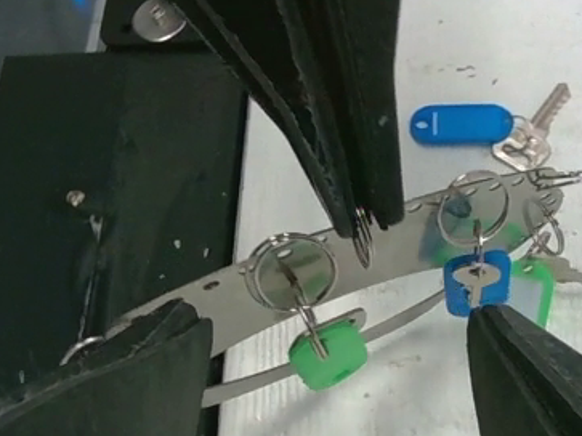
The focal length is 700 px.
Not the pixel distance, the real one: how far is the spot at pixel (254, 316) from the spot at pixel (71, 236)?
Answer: 19 centimetres
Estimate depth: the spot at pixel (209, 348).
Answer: 16 centimetres
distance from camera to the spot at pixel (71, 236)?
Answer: 34 centimetres
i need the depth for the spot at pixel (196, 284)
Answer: 17 centimetres
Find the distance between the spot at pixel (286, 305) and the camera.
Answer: 17 centimetres
